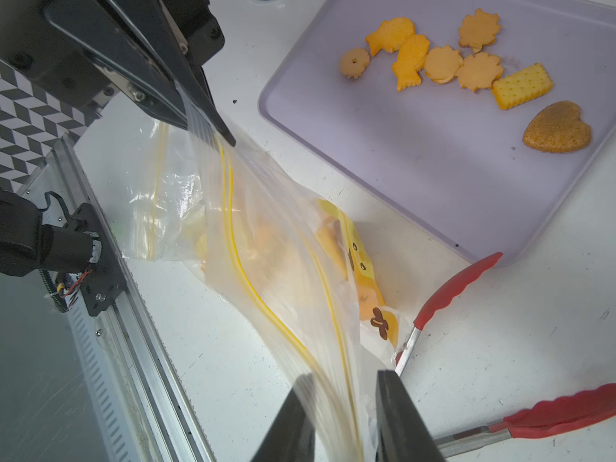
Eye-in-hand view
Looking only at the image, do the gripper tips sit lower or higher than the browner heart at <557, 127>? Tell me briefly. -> In the image, the gripper tips appear lower than the browner heart at <557, 127>.
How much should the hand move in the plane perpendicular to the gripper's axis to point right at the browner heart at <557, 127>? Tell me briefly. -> 0.211 m right and 0.067 m up, roughly.
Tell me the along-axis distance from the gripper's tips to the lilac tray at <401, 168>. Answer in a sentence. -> That'd be 0.233 m.
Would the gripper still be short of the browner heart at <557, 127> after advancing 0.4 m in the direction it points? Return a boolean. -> false
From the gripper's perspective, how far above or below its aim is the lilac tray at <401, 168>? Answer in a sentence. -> Move 0.023 m up.
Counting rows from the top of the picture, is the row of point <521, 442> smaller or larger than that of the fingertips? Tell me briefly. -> The row number is larger for point <521, 442>.
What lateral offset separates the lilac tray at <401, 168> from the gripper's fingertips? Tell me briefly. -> From here, 0.083 m right.
